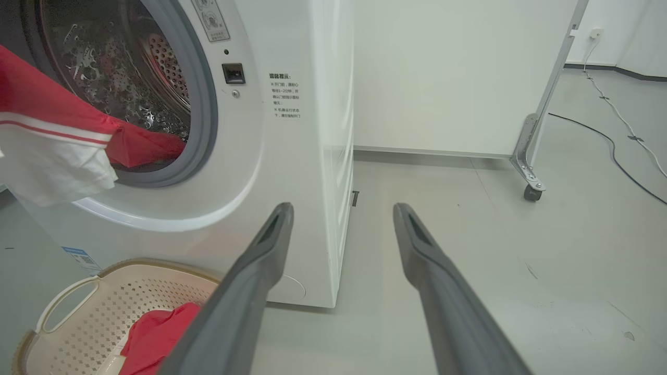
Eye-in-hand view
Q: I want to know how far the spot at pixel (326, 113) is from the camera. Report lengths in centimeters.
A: Maybe 30.1 cm.
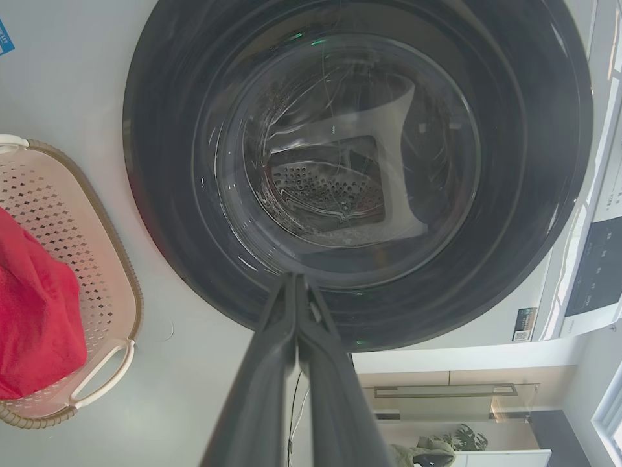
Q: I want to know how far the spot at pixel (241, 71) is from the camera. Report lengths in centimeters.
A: Maybe 31.2 cm.
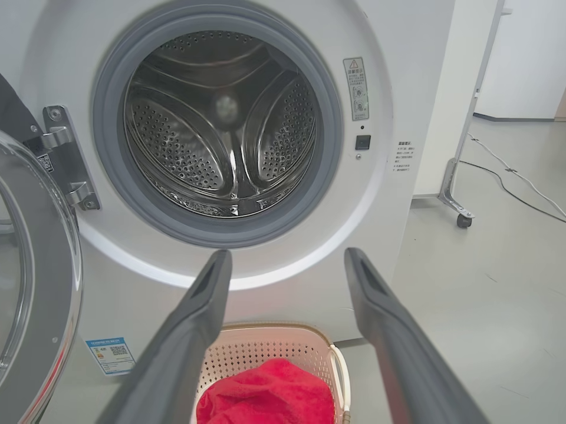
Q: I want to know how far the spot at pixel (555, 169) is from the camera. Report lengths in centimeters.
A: Maybe 171.9 cm.
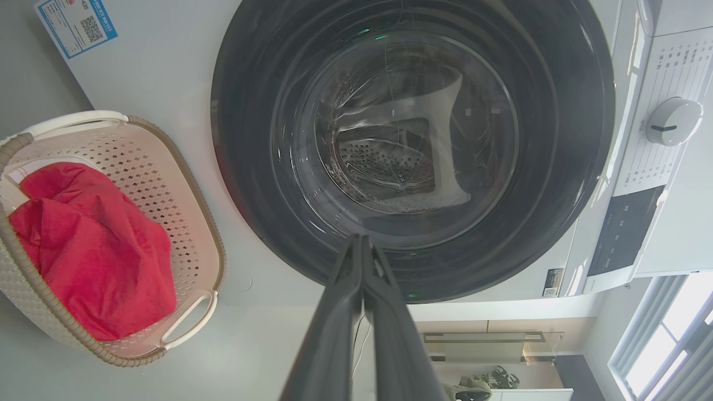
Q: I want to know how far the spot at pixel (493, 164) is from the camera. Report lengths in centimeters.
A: Maybe 34.6 cm.
